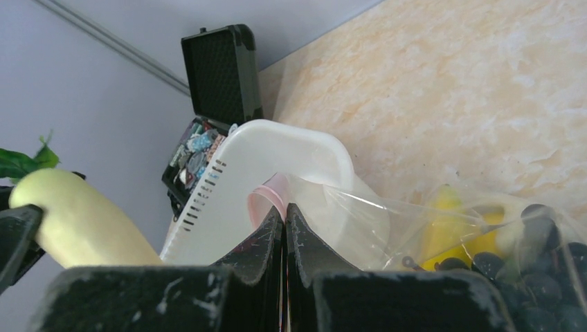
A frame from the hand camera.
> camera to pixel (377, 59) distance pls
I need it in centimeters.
53.6
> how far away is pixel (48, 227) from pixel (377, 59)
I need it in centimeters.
52.0
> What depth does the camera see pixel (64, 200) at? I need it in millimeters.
254
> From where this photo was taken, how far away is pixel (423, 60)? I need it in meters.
0.465
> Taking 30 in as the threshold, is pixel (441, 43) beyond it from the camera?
No.
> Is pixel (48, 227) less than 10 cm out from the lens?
No.
